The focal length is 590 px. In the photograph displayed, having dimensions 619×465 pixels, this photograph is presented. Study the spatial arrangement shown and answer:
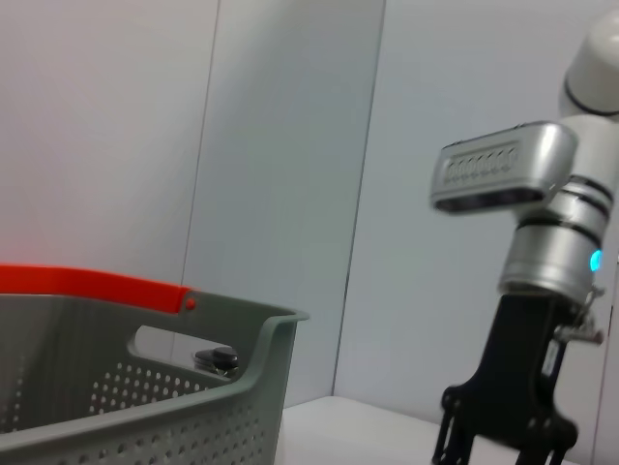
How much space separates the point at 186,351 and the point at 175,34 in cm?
34.4

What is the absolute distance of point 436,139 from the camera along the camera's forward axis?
0.93m

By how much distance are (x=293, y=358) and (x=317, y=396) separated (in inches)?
4.31

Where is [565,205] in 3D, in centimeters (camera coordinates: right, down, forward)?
(17.6, -2.1, 40.0)

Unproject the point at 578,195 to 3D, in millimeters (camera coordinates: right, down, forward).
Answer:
(186, -28, 401)

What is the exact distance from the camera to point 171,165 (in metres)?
0.62

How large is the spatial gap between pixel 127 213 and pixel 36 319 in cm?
13.7

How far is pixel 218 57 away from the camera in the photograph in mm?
663

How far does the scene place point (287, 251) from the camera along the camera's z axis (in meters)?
0.82

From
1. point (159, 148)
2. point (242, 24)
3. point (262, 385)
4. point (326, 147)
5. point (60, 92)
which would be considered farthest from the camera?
point (326, 147)

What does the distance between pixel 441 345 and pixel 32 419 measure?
1.979ft

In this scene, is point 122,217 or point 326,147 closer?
point 122,217

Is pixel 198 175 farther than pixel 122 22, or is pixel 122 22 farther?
pixel 198 175

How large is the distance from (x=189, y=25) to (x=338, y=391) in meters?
0.62

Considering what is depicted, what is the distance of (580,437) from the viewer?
81.7 cm

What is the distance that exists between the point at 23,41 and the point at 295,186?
41.3 centimetres

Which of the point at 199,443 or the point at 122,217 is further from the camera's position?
the point at 122,217

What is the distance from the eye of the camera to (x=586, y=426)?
2.673 feet

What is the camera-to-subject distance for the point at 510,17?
0.90 meters

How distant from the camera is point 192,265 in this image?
660 millimetres

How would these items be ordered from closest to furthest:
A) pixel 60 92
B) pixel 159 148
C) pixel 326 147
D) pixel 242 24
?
1. pixel 60 92
2. pixel 159 148
3. pixel 242 24
4. pixel 326 147

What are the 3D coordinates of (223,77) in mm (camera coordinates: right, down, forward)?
(-91, -183, 676)

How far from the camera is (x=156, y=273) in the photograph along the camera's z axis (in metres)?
0.62
